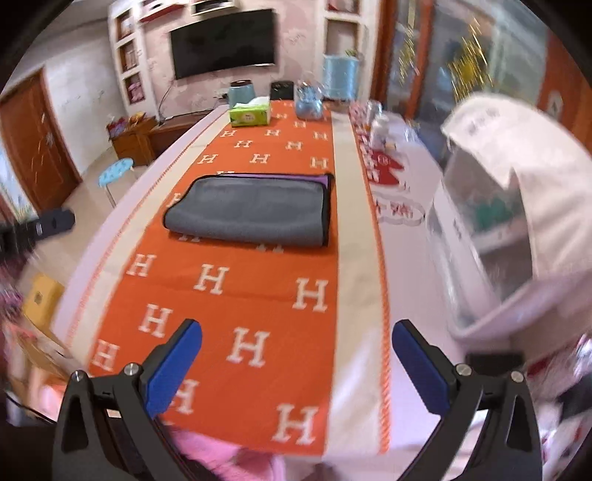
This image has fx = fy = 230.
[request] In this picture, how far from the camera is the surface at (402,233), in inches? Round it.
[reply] 15 in
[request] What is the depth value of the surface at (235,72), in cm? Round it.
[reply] 165 cm
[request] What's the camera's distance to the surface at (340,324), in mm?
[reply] 282 mm
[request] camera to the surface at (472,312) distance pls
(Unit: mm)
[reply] 212 mm
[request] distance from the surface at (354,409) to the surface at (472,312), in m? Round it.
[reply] 0.19 m
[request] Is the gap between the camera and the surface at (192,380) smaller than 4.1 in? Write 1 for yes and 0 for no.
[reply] 0
